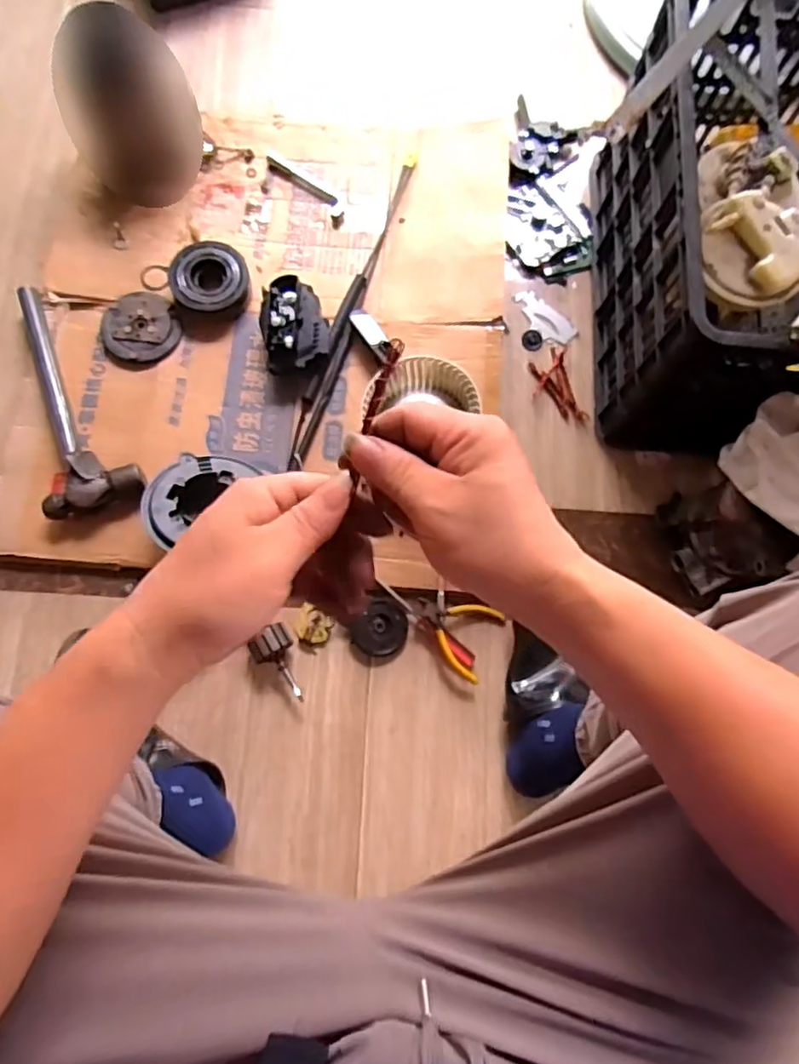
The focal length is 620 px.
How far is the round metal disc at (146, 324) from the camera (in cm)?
86.3
